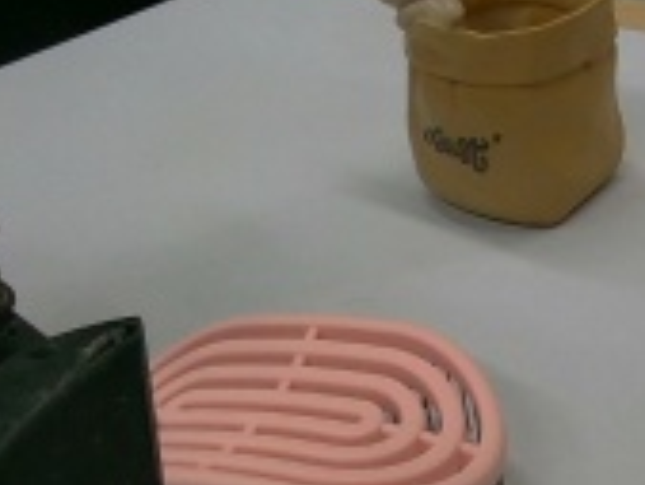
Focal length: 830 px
> Find the distance between the spot at pixel (x=498, y=364) and the spot at pixel (x=582, y=456).
A. 0.046 meters B. 0.022 meters
A.
> Find the distance between the spot at pixel (x=230, y=471) and the spot at pixel (x=280, y=456).
0.012 meters
> Find the distance between the spot at pixel (x=383, y=307) and the spot at pixel (x=322, y=82).
A. 0.457 meters B. 1.907 meters C. 0.934 meters D. 0.224 meters
D.
